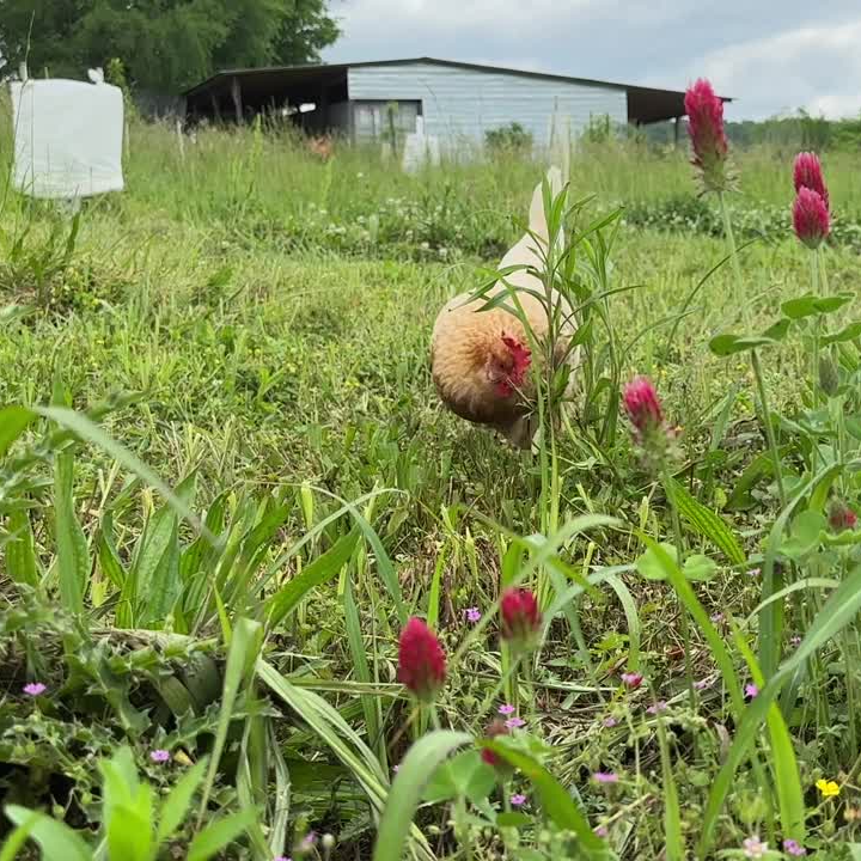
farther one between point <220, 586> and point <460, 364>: Point <460, 364>
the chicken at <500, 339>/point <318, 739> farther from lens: The chicken at <500, 339>
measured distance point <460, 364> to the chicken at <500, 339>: 7 centimeters
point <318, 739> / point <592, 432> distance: 69 centimeters
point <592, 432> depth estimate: 191 centimeters
